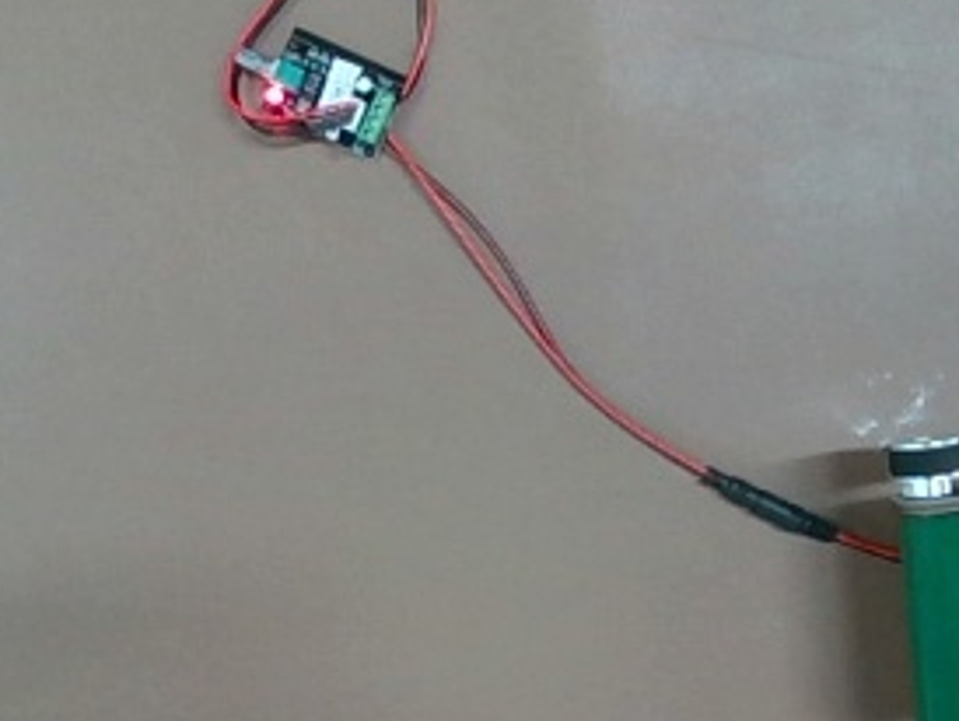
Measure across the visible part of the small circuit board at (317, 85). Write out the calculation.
Physical size ≈ 5.0 cm
Edge pixels: (275, 67), (390, 118)
Apparent size = √((390 - 275)² + (118 - 67)²) = 126 px
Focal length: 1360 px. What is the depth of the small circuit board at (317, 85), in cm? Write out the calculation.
Distance from the camera = focal length × physical size / apparent size = 1360 × 5.0 / 126 = 54.0 cm
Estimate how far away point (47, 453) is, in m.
0.568
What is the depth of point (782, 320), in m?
0.555
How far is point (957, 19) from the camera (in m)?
0.537
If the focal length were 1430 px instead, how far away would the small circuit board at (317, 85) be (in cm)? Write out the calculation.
Distance from the camera = focal length × physical size / apparent size = 1430 × 5.0 / 126 = 56.7 cm
